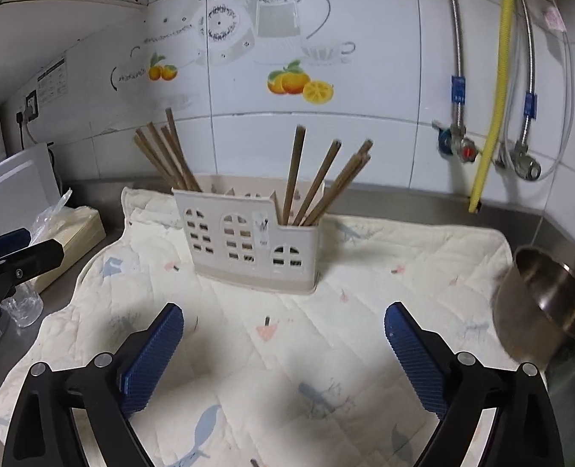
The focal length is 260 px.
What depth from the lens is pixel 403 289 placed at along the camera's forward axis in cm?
35.8

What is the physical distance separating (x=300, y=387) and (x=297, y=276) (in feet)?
0.488

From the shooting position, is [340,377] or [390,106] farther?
[390,106]

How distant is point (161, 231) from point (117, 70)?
0.351 m

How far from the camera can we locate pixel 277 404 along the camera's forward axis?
0.221 metres

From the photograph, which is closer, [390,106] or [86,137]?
[390,106]

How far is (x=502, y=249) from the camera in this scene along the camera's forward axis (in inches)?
14.19

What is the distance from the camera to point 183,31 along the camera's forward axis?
32.0 centimetres

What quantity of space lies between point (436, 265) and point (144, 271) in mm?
489

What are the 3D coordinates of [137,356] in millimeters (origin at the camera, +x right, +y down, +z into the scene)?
(-50, 41, 71)

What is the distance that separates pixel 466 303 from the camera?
0.318 metres

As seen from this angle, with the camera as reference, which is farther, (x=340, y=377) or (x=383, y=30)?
(x=383, y=30)

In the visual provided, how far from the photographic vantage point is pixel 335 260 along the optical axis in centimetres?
41.6

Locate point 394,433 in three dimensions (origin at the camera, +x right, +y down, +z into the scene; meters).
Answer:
(0.104, 0.190, 0.181)

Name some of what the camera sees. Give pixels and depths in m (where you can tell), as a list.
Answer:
- quilted cloth [283,369]: 0.257 m
- steel pot [547,306]
- cream plastic utensil holder [252,242]: 0.328 m

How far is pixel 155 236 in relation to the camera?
46.0 cm

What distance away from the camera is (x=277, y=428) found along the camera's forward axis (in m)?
0.197

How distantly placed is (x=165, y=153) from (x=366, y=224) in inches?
12.24
